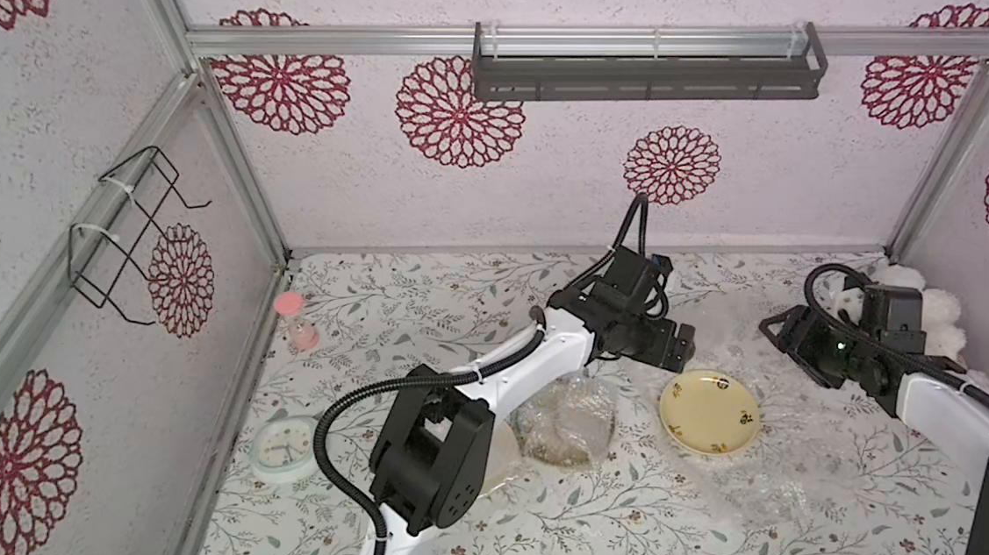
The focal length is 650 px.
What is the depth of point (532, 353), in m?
0.645
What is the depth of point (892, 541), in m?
0.887
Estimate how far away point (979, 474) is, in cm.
53.3
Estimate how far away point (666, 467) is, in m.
0.960
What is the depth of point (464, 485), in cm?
58.1
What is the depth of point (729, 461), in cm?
96.4
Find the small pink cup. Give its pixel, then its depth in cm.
(304, 338), 108.9 cm
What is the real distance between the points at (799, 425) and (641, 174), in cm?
50.2
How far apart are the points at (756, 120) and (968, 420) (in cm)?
65.9
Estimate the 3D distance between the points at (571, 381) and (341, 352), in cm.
40.1
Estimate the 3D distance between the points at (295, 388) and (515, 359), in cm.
57.3
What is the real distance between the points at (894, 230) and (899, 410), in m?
0.701
